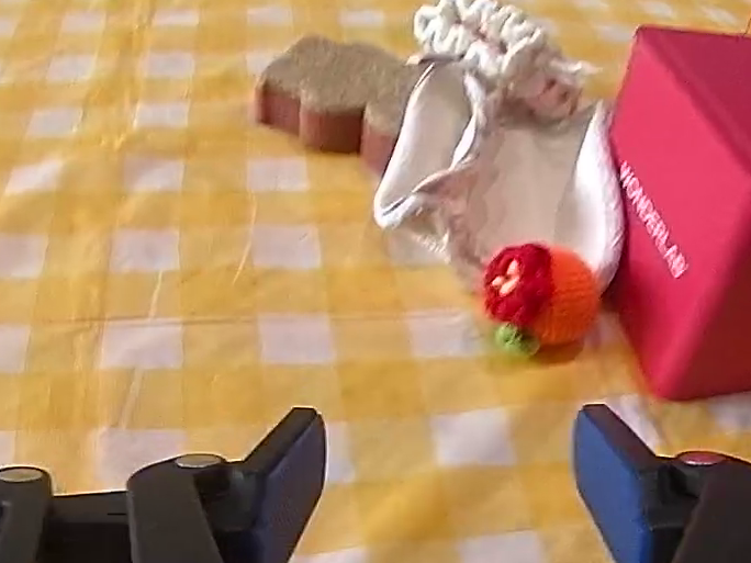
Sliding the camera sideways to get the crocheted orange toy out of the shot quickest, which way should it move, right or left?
left

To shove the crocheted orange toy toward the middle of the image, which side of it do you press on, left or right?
right

